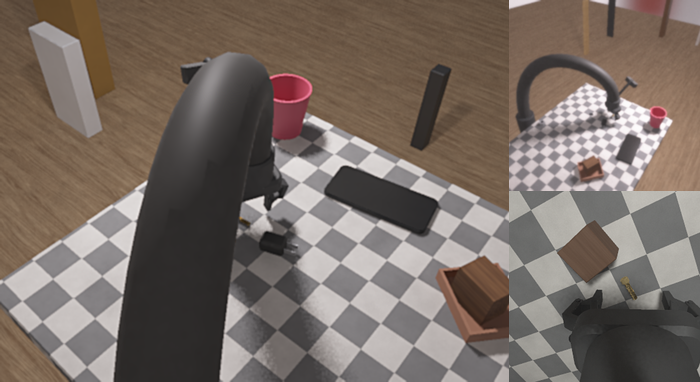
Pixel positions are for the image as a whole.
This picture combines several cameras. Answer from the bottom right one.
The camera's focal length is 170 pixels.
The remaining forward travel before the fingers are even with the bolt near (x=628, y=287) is 0.9 centimeters.
